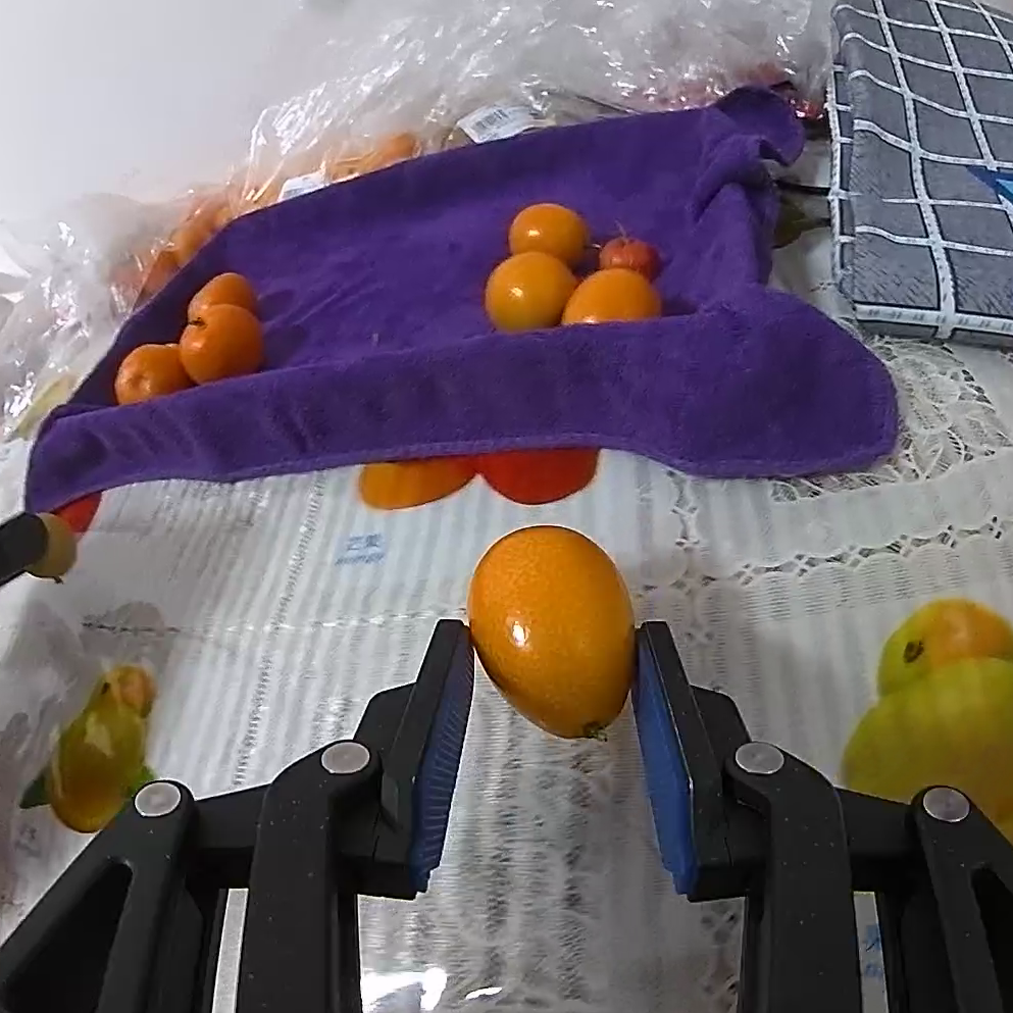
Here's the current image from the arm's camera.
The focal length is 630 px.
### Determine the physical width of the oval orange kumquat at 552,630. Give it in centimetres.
3.1 cm.

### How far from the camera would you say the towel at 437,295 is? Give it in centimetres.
27.5 cm.

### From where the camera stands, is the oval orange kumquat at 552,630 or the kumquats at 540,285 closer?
The oval orange kumquat.

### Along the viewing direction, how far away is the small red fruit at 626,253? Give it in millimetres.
225 mm.

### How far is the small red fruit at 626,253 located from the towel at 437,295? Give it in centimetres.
9.5 cm.

